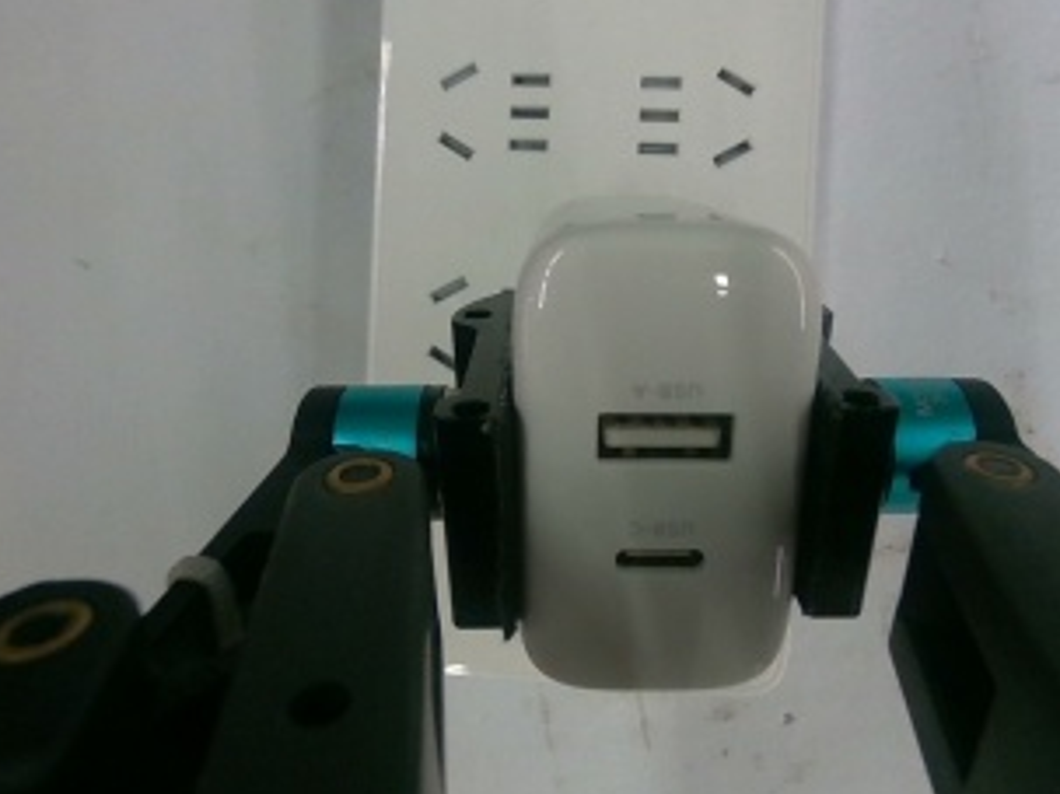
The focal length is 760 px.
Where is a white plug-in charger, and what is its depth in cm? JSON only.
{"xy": [669, 299], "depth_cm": 8.7}
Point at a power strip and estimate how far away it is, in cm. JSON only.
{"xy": [606, 85], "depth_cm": 14.7}
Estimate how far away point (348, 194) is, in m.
0.181
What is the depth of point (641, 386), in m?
0.088
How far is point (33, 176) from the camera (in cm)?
18.8
